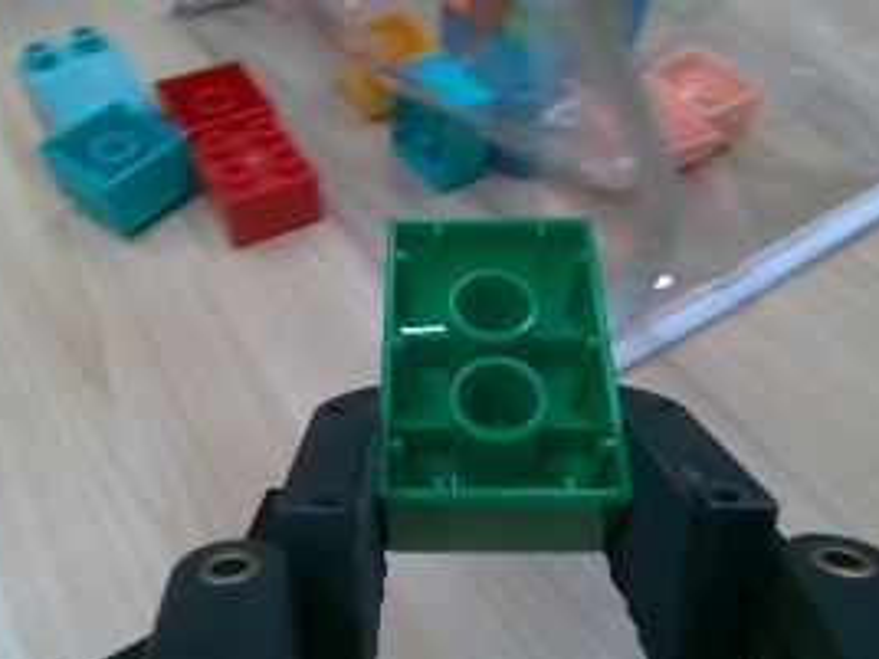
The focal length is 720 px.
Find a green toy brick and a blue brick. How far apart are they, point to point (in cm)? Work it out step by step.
Green toy brick: at (500, 450), depth ≈ 8.6 cm
Blue brick: at (116, 155), depth ≈ 22.5 cm
Difference in the image plane ≈ 13.6 cm
Depth difference = 22.5 − 8.6 = 13.9 cm
Straight-line distance = √(difference in the image plane² + depth difference²) = √(13.6² + 13.9²) = 19.4 cm
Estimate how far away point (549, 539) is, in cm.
9.1
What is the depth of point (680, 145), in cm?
23.5
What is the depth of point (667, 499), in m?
0.075
